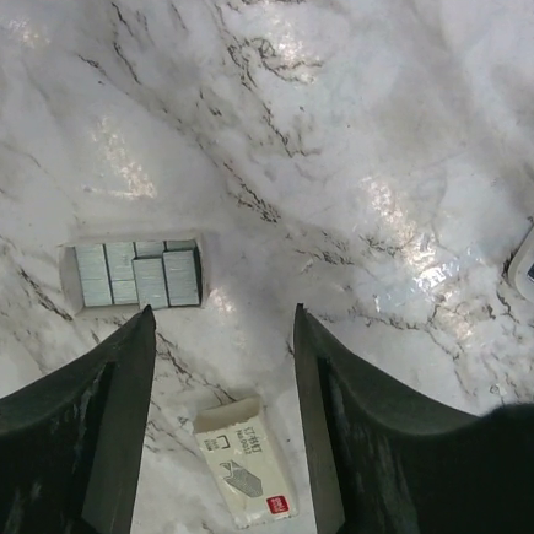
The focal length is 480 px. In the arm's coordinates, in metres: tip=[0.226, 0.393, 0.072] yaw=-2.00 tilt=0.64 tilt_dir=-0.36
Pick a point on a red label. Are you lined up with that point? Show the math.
Red label: pixel (278, 505)
Spot straight below the gripper: (236, 275)
Error right in the image: about 0.017 m
Error up in the image: about -0.103 m
Image right, in the arm's axes = (cos(yaw), sin(yaw)) = (cos(-2.00), sin(-2.00)) = (-0.416, -0.909)
Image up, in the arm's axes = (-sin(yaw), cos(yaw)) = (0.909, -0.416)
Move = error right * image right + error up * image up = 0.017 * (-0.416, -0.909) + (-0.103) * (0.909, -0.416) = (-0.101, 0.027) m
New position = tip + move = (0.226, 0.393) + (-0.101, 0.027) = (0.125, 0.420) m
Length of the move = sqrt((-0.101)^2 + 0.027^2) = 0.105 m
Lined up (within 0.02 m)? 0.105 >= 0.02, so no
